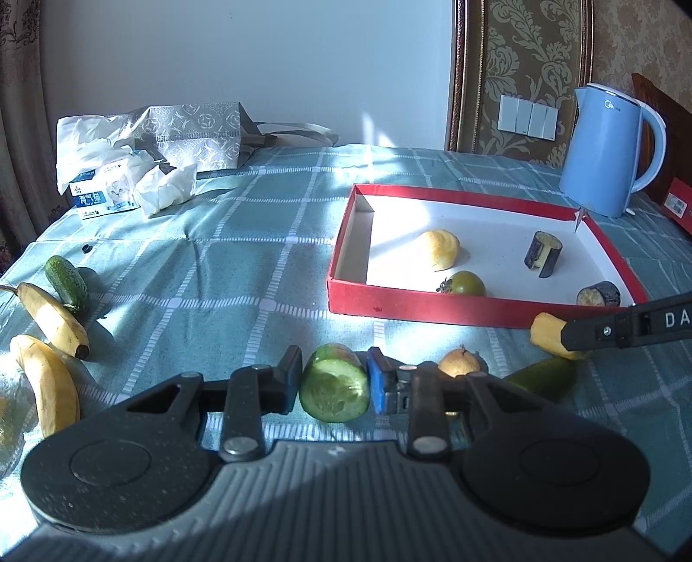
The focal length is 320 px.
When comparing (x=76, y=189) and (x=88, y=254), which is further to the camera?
(x=76, y=189)

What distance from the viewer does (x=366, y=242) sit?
1.082 ft

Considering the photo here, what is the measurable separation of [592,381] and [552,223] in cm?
24.2

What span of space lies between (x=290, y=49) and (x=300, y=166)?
0.379m

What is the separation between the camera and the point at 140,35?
0.578 metres

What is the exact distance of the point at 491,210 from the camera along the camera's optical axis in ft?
1.184

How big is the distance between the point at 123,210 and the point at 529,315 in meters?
0.543

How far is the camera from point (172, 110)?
1.485 ft

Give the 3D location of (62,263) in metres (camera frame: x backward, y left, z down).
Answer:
(-0.260, 0.301, -0.012)

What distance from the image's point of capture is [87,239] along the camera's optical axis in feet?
1.171

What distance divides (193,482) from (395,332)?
0.203 m

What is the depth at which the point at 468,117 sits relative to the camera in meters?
0.634

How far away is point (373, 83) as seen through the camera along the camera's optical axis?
677 mm

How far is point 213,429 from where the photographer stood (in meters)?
0.166

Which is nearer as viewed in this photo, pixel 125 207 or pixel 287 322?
pixel 287 322

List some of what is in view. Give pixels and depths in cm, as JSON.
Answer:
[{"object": "wall", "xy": [260, 65], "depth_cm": 65.9}, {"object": "tabletop", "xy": [208, 277], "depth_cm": 28.7}, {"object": "cut cucumber", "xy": [334, 389], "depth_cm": 13.0}]

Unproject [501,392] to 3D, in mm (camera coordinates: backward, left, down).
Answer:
(-80, -48, 34)

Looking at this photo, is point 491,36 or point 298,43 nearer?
point 491,36
